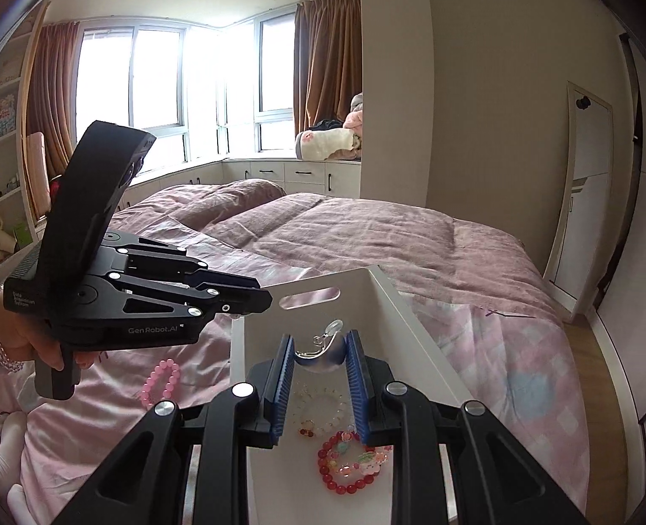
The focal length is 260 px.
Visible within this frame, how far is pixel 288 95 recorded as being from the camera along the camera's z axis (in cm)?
224.8

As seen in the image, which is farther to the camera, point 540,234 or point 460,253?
point 540,234

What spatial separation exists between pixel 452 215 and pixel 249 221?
112.5 cm

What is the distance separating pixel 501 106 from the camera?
0.94m

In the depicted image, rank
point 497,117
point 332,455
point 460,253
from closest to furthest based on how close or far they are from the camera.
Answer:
point 332,455
point 460,253
point 497,117

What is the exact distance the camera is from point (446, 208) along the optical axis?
1.32 meters

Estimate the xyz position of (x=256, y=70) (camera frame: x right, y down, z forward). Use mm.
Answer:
(-717, -2109, 2207)

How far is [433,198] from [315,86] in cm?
148.6

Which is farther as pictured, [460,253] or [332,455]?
[460,253]

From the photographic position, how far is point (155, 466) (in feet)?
0.13

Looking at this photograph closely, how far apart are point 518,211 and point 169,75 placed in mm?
3264

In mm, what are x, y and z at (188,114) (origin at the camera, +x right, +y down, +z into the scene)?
(-1486, -1670, 2277)

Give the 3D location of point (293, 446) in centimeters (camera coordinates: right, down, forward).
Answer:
(-3.1, 19.1, 22.1)

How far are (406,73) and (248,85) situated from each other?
2.10m

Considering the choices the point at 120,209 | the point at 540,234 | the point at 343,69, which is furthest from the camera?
the point at 343,69

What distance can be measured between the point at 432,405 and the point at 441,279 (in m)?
0.45

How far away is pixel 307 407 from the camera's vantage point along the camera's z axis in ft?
0.86

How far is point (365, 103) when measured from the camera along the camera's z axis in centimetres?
119.9

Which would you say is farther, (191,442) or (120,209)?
(120,209)

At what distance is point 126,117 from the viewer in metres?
1.62

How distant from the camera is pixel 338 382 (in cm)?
28.9

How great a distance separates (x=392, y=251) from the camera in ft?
1.89

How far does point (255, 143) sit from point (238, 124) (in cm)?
37.4
